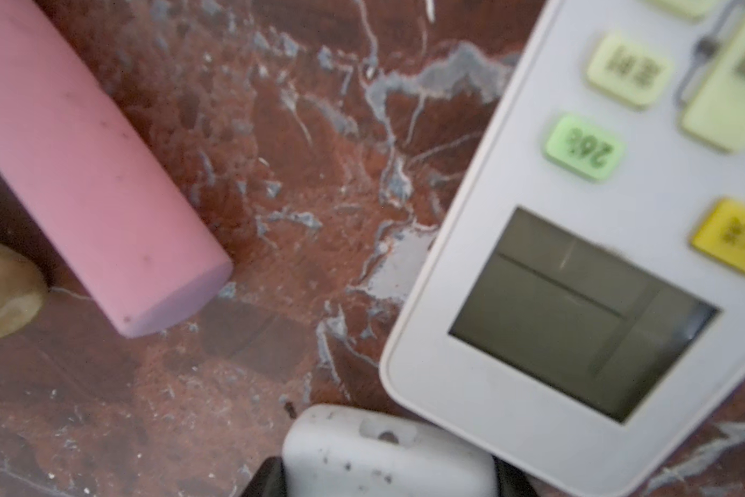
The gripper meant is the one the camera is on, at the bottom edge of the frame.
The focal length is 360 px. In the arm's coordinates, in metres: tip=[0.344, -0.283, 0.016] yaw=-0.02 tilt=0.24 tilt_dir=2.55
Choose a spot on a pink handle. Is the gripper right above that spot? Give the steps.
Pink handle: pixel (46, 136)
Spot straight below the gripper: (390, 483)
Offset right in the picture ~ -0.062 m
Offset up in the picture ~ 0.079 m
Picture right, in the arm's axes = (cos(yaw), sin(yaw)) = (cos(-0.02), sin(-0.02)) = (1.000, -0.020)
Picture up, in the arm's axes = (-sin(yaw), cos(yaw)) = (0.020, 1.000)
Move = offset right * picture right + offset up * picture up = -0.062 * (1.000, -0.020) + 0.079 * (0.020, 1.000) = (-0.060, 0.080) m
Goal = tip + move = (0.344, -0.283) + (-0.060, 0.080) = (0.284, -0.203) m
Distance to move = sqrt((-0.060)**2 + 0.080**2) = 0.100 m
Lined up (within 0.02 m)? 0.100 >= 0.02, so no
